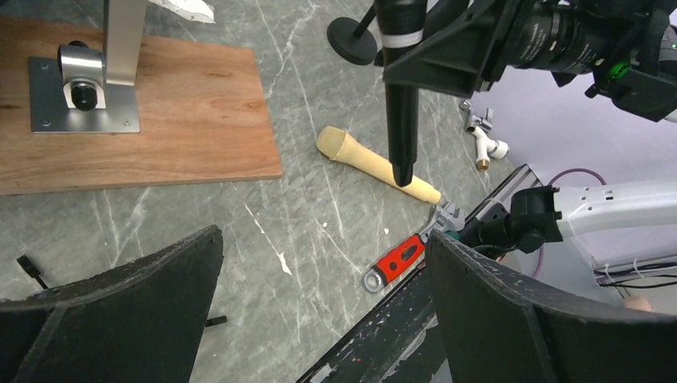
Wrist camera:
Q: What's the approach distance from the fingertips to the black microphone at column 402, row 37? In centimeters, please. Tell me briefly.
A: Roughly 20.4 cm.
